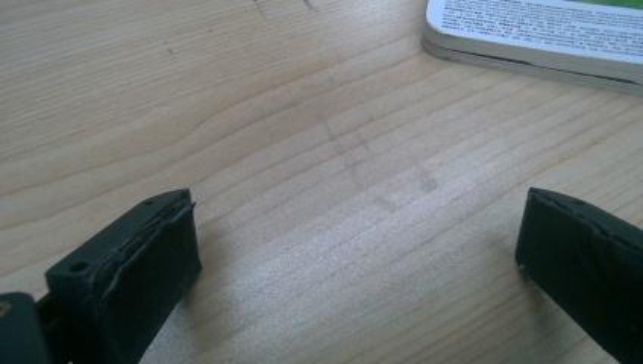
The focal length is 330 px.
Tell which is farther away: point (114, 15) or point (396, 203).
point (114, 15)
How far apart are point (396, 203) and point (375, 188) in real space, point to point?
roughly 8 mm
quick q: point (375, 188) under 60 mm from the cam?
nope
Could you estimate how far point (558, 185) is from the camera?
roughly 107 mm
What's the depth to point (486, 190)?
roughly 106 mm
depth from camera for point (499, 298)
roughly 92 mm
